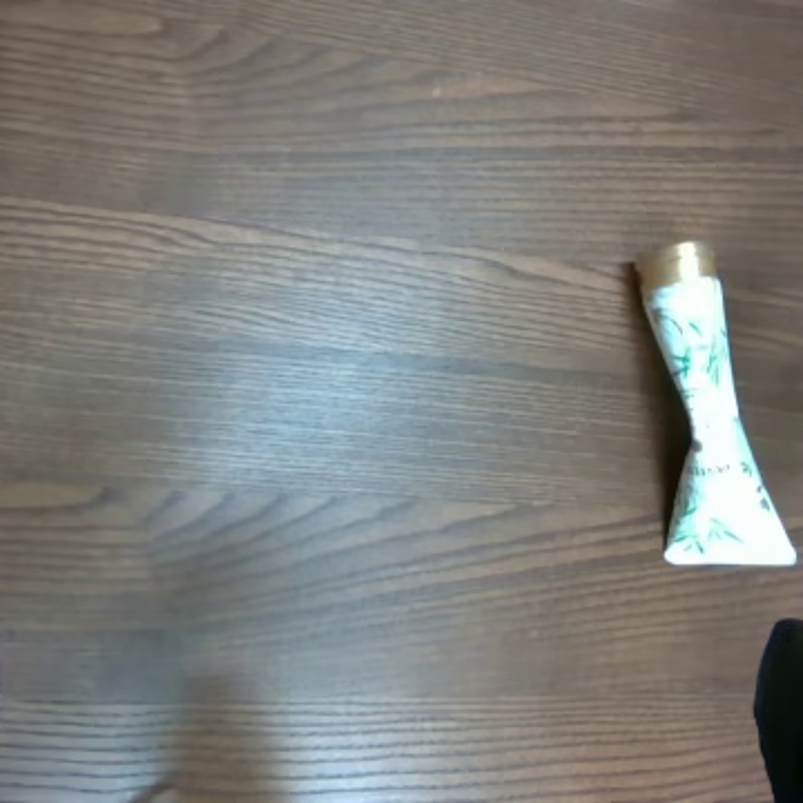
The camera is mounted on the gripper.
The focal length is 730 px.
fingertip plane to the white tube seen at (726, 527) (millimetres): 300
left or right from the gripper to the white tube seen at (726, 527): right
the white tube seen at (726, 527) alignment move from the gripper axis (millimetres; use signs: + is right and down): (225, 195)
